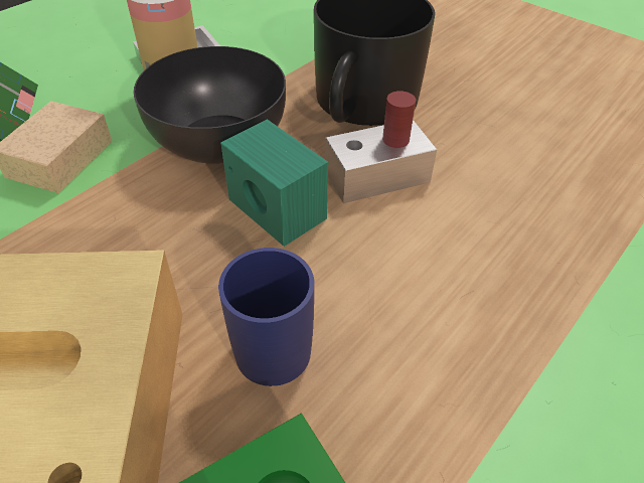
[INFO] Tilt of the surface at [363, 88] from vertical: 2 degrees
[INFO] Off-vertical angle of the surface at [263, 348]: 1 degree
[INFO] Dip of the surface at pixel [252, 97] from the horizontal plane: 53 degrees
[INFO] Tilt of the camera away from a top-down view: 43 degrees
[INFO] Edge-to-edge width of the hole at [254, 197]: 25mm
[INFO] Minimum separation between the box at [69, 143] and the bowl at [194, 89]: 31mm
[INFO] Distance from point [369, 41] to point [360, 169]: 99mm
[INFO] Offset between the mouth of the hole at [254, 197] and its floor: 7mm
